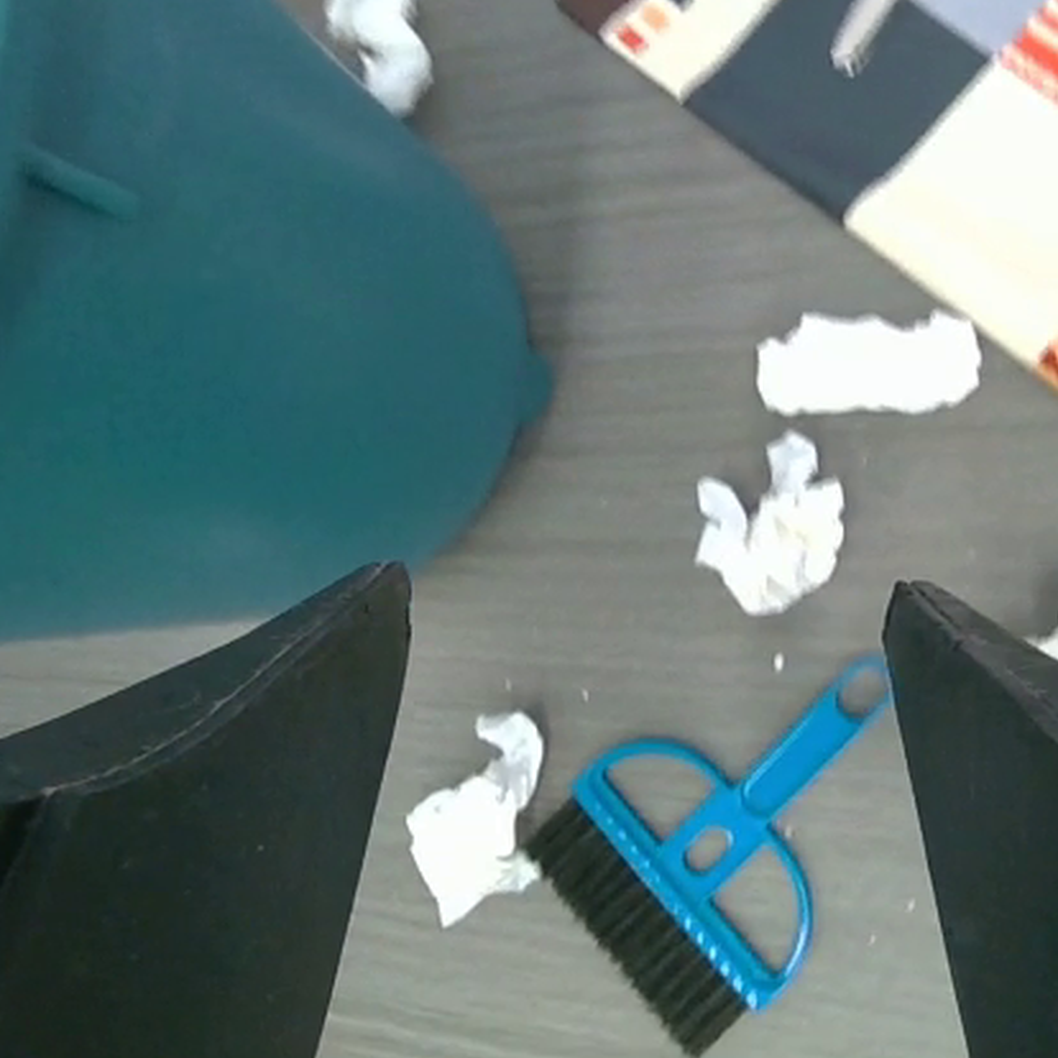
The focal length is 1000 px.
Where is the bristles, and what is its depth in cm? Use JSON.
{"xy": [640, 928], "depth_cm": 37.8}
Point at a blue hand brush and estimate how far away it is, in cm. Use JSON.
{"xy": [696, 852], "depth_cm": 37.9}
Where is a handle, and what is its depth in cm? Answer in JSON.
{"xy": [798, 755], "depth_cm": 37.0}
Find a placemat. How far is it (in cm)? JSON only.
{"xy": [1005, 208], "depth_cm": 37.1}
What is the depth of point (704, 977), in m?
0.37
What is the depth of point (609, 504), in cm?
40.9
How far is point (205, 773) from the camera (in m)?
0.09
